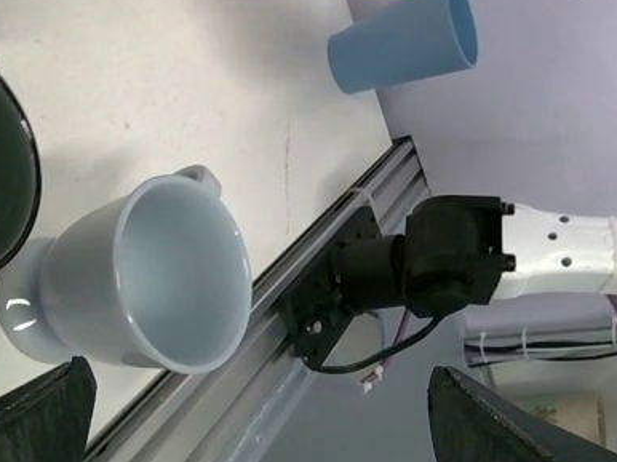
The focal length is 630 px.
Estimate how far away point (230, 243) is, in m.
0.300
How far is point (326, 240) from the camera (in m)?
0.558
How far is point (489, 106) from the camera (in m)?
0.712
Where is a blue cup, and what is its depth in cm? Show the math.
Position in the image: (422, 37)
Edges: (335, 74), (472, 17)
Size in pixels = sqrt((472 - 335)**2 + (74 - 17)**2) = 148 px
Physical size ~ 14.2 cm
Distance = focal length * physical size / size in pixels = 630 * 14.2 / 148 = 60.4 cm
